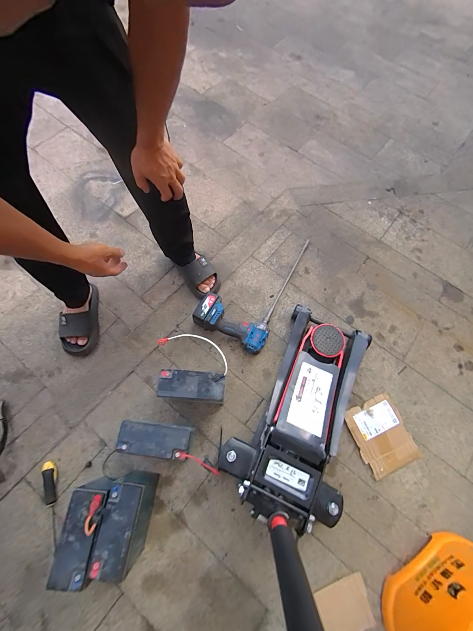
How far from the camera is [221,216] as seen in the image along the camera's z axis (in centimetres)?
110.1

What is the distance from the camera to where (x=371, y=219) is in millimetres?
1119

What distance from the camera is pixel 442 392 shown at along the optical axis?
88.4cm

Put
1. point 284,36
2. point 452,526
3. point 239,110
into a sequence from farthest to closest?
point 284,36
point 239,110
point 452,526

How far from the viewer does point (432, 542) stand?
71.8 centimetres

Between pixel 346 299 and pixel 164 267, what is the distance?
0.686 m

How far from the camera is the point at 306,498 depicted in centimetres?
64.3

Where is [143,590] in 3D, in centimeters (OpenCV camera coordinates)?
(-22.8, 67.1, 65.9)

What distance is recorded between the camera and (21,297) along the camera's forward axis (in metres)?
0.937

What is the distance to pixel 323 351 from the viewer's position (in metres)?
0.849

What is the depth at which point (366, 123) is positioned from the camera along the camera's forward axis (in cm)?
130.5

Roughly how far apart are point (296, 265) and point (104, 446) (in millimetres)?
873

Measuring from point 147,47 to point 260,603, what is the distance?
44.26 inches

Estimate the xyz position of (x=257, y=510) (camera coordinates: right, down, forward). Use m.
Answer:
(0.049, 0.463, 0.640)

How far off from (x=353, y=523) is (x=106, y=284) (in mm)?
1061

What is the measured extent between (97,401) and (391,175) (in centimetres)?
148.4

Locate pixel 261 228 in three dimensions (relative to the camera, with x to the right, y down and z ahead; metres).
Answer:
(0.101, -0.354, 1.092)

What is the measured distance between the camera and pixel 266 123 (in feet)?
4.174

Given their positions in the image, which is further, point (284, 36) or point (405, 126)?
point (284, 36)

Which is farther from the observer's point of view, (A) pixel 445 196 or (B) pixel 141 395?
(A) pixel 445 196

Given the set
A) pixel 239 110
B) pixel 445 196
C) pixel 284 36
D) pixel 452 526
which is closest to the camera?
pixel 452 526

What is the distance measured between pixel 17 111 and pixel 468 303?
1408mm

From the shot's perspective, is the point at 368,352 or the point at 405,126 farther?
the point at 405,126
